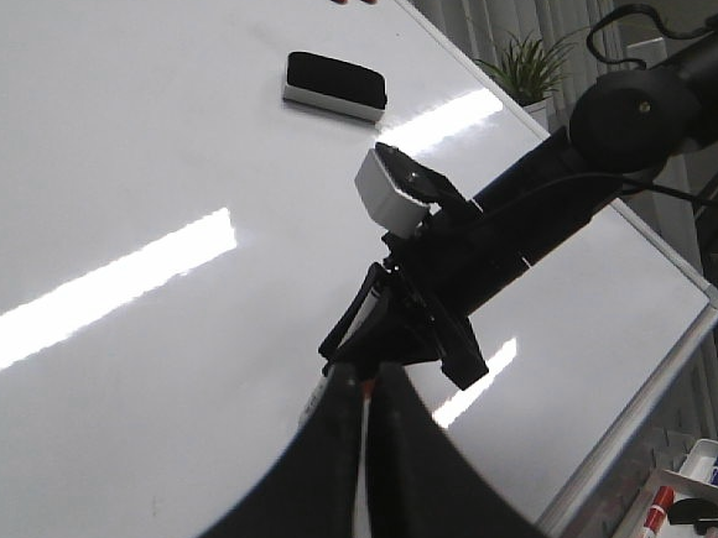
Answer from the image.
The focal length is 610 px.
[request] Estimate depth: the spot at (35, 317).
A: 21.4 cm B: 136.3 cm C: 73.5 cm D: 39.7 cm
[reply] D
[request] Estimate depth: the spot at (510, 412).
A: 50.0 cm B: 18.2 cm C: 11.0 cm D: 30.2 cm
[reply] A
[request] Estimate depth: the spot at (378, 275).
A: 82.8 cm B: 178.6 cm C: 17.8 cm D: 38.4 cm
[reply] D
